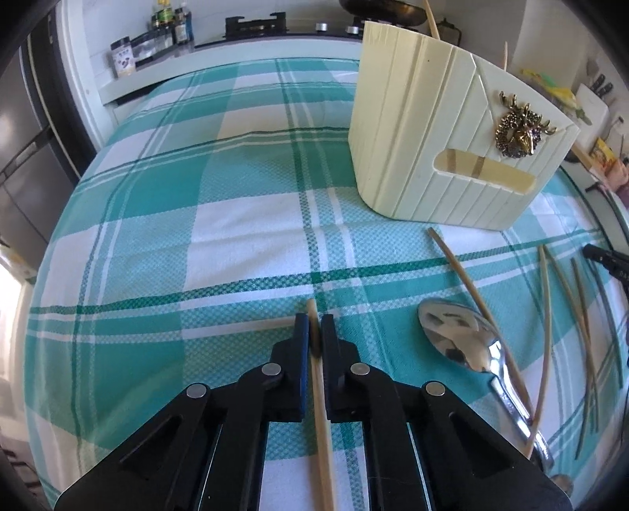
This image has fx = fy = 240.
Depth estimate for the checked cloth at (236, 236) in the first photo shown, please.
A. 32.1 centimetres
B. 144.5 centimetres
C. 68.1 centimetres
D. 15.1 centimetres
D. 15.1 centimetres
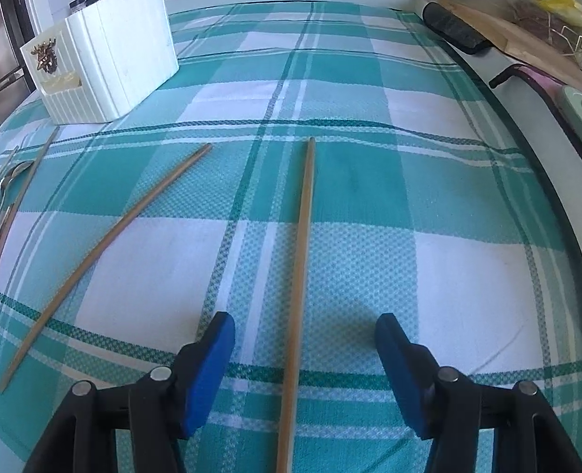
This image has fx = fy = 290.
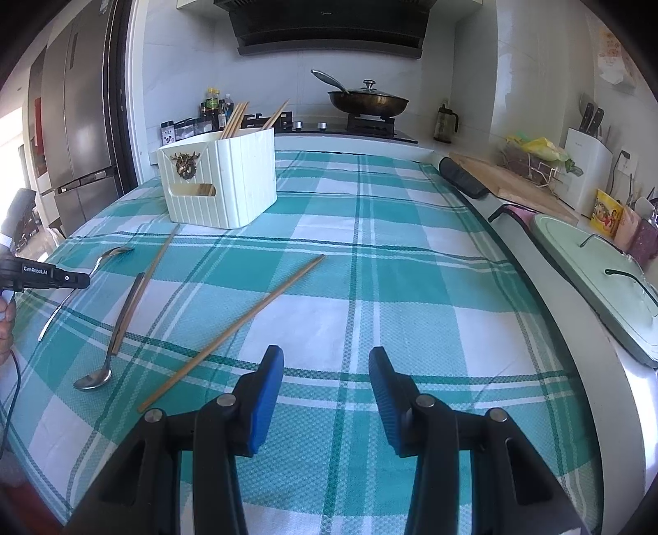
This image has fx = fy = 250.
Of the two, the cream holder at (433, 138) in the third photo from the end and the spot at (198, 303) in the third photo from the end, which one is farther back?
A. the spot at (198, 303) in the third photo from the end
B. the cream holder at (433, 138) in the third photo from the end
A. the spot at (198, 303) in the third photo from the end
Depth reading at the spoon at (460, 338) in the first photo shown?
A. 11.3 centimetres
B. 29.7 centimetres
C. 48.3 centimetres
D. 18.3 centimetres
A. 11.3 centimetres
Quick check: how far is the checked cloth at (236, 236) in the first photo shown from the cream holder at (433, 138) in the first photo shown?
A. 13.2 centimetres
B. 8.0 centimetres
A. 13.2 centimetres
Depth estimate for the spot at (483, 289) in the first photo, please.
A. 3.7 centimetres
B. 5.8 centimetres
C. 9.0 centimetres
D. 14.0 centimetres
D. 14.0 centimetres
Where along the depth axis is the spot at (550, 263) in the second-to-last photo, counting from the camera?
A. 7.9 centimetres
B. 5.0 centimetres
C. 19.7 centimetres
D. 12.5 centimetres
D. 12.5 centimetres
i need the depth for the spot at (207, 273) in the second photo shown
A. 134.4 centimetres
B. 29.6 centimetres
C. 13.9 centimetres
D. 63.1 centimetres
C. 13.9 centimetres
